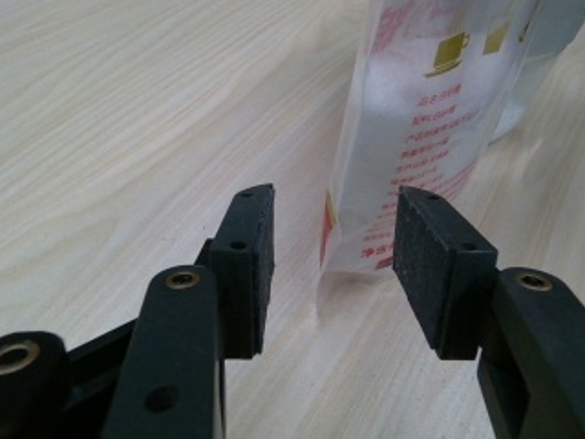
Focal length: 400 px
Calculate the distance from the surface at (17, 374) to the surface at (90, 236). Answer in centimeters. 15.7 cm
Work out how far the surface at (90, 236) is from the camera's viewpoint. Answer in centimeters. 19.9 cm
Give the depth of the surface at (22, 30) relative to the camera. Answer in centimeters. 30.4 cm
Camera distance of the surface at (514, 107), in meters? 0.236 m
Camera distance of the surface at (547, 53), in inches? 7.8 in
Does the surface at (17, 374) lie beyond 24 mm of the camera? yep
